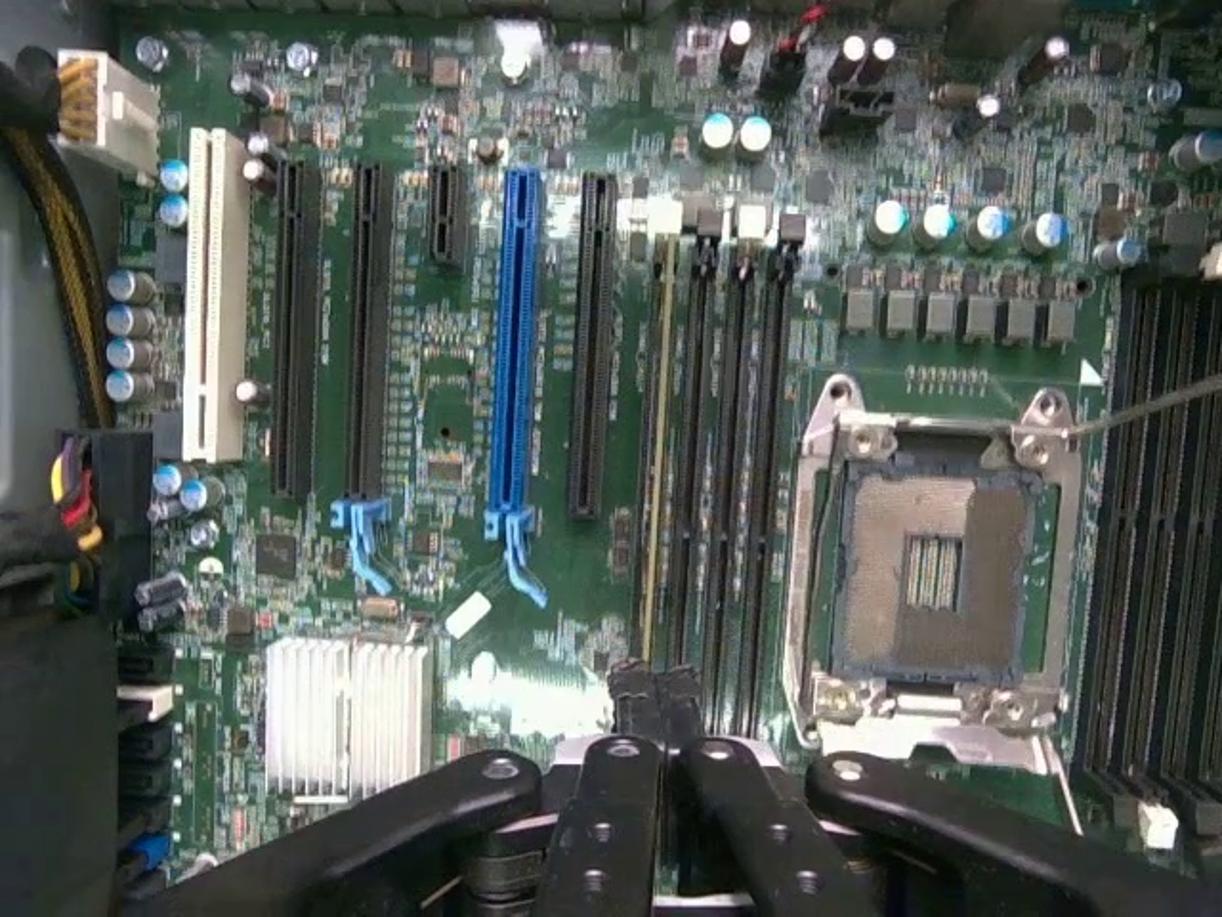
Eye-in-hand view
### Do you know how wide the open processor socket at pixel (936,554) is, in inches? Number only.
3.1

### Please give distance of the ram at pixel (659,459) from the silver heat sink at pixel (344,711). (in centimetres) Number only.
11.1

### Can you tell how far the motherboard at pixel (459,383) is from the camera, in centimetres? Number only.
20.9

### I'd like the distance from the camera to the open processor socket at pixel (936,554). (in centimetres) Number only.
20.4

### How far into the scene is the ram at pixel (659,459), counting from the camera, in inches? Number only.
8.1

